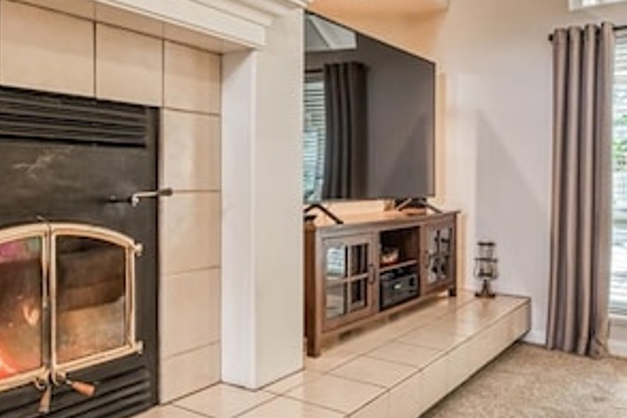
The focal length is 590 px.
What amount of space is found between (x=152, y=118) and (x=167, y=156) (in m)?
0.14

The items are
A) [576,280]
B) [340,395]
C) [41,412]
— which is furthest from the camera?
[576,280]

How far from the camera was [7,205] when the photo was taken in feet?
5.07

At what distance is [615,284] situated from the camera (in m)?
3.64

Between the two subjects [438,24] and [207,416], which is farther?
[438,24]

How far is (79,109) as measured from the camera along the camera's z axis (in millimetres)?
1708

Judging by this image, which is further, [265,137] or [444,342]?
[444,342]

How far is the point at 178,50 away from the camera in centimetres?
198

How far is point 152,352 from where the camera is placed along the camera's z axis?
78.0 inches

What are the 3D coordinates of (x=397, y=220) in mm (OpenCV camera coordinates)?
(438, 54, 3204)

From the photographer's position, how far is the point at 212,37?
1.91m

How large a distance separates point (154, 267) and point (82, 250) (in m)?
0.28

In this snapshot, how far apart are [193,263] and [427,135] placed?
2.04m

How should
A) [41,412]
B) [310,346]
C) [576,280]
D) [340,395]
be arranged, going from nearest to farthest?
[41,412] → [340,395] → [310,346] → [576,280]

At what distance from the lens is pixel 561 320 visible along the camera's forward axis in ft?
11.8

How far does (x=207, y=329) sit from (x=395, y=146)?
1647 millimetres

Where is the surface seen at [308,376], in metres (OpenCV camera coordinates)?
(-0.03, 0.64, 2.33)

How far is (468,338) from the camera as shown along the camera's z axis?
2.97 meters

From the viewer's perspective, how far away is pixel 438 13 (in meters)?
4.02

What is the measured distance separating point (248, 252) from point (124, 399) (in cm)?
63

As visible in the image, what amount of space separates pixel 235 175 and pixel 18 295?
33.0 inches

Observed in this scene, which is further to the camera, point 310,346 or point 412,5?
point 412,5

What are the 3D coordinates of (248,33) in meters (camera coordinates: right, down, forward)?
(-0.23, -0.61, 2.00)
